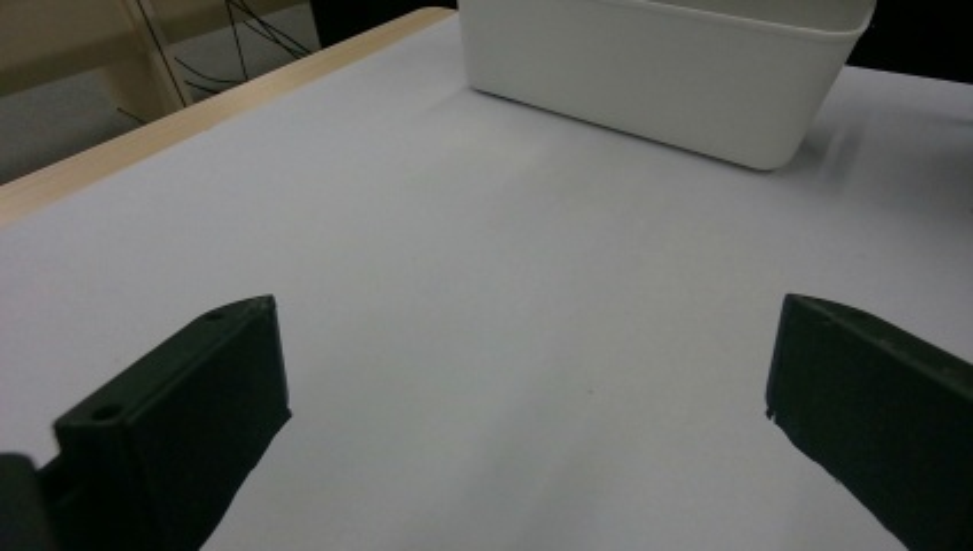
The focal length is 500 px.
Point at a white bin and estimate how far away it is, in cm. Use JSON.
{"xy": [666, 70], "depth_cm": 32.9}
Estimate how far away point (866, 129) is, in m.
0.395
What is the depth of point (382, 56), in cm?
50.8
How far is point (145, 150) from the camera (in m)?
0.410
